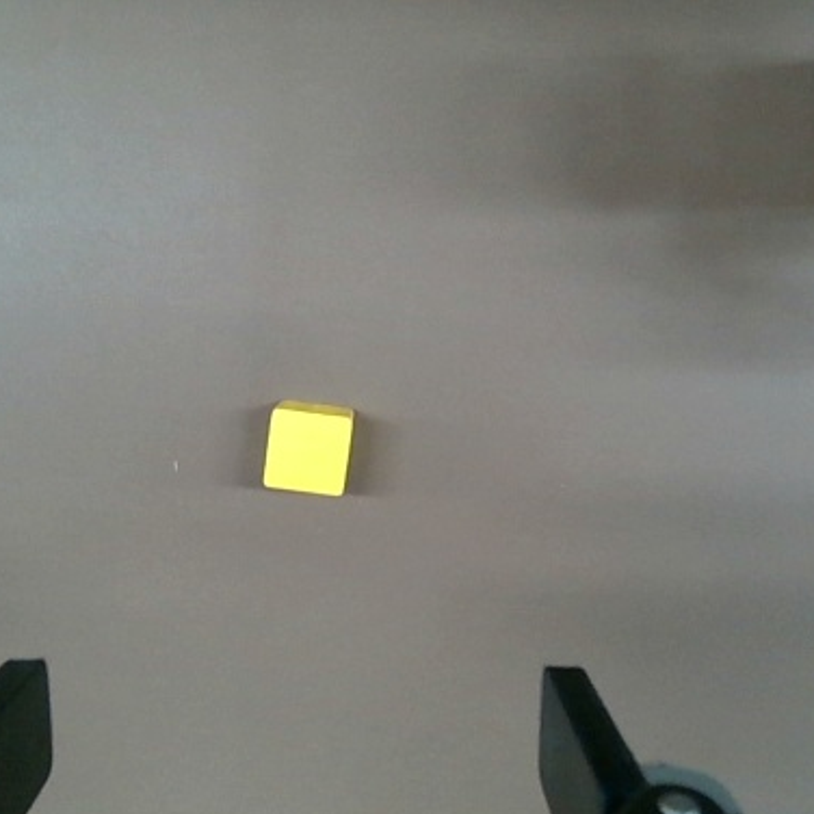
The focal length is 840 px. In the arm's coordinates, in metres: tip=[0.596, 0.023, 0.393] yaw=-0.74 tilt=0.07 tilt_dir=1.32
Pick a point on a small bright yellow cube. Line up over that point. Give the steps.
Small bright yellow cube: pixel (312, 434)
Going straight down, the gripper lands at: (356, 438)
Gap right in the picture ~ -0.025 m
Gap up in the picture ~ 0.008 m
Picture right, in the arm's axes = (cos(yaw), sin(yaw)) = (cos(-0.74), sin(-0.74)) = (0.738, -0.674)
Picture up, in the arm's axes = (-sin(yaw), cos(yaw)) = (0.674, 0.738)
Move = gap right * picture right + gap up * picture up = -0.025 * (0.738, -0.674) + 0.008 * (0.674, 0.738) = (-0.013, 0.023) m
Goal = tip + move = (0.596, 0.023) + (-0.013, 0.023) = (0.583, 0.046) m
Length of the move = sqrt((-0.013)**2 + 0.023**2) = 0.026 m
Lined up already (within 0.02 m)? 0.026 >= 0.02, so no
